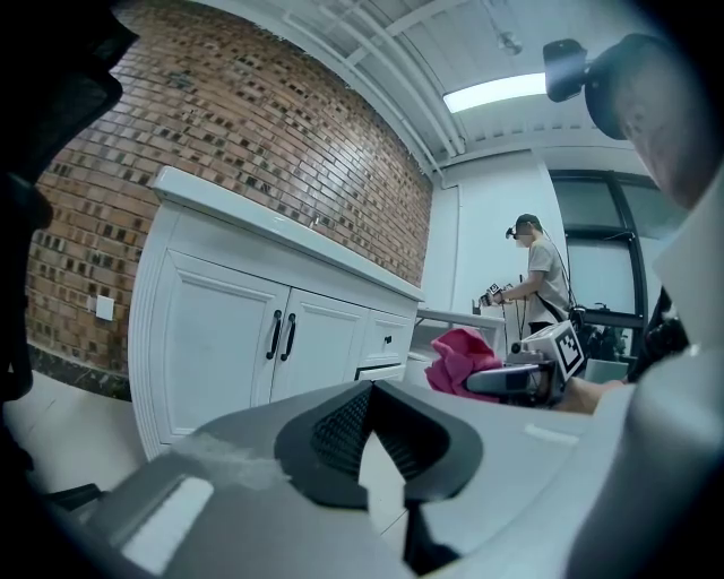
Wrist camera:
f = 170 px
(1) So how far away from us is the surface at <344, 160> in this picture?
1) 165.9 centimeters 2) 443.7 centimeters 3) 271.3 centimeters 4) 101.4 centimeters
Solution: 4) 101.4 centimeters
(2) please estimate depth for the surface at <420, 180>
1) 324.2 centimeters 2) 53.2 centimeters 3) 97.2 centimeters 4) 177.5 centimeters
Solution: 4) 177.5 centimeters
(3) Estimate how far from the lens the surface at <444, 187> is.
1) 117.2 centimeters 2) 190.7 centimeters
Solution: 2) 190.7 centimeters
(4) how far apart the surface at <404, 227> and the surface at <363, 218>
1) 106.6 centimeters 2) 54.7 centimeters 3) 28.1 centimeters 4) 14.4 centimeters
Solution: 2) 54.7 centimeters
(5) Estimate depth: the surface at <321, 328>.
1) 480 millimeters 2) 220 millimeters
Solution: 1) 480 millimeters
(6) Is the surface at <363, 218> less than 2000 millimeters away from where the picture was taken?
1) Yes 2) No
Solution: 1) Yes
